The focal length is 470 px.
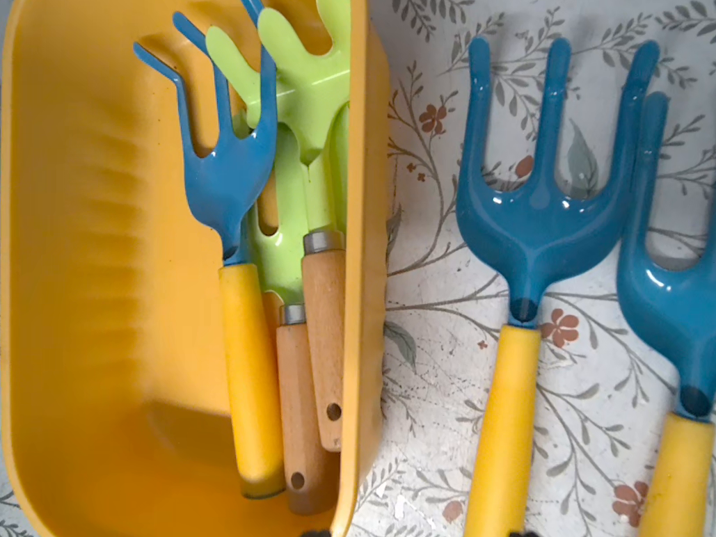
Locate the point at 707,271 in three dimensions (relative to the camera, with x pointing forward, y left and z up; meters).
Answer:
(0.172, -0.142, -0.001)

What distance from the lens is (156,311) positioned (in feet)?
0.918

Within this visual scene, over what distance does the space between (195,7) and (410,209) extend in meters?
0.139

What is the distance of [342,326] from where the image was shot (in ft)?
0.677

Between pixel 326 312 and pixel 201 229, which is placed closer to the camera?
pixel 326 312

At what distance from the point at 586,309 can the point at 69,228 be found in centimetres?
24.6

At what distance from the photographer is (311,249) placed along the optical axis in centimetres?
21.8

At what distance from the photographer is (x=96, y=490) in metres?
0.238

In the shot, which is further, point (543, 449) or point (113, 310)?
point (113, 310)

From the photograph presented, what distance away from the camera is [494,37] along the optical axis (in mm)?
215

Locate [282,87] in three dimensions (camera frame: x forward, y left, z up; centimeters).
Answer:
(23.4, 3.4, 8.0)

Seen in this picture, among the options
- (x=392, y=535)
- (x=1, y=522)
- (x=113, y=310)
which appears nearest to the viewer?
(x=392, y=535)

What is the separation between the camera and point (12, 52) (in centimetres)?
22.7

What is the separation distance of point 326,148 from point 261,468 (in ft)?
0.468

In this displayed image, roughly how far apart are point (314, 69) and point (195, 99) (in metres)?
0.082

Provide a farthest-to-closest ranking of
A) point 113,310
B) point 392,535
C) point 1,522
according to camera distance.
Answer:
1. point 1,522
2. point 113,310
3. point 392,535

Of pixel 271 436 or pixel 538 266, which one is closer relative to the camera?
pixel 538 266

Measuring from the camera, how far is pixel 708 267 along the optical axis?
0.172m

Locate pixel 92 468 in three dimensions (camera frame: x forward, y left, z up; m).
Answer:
(0.246, 0.127, -0.092)

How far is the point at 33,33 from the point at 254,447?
0.196 metres

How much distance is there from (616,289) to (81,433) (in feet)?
0.862

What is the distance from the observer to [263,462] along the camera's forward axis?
0.224 meters

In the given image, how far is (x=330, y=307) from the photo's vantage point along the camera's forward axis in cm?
20.8
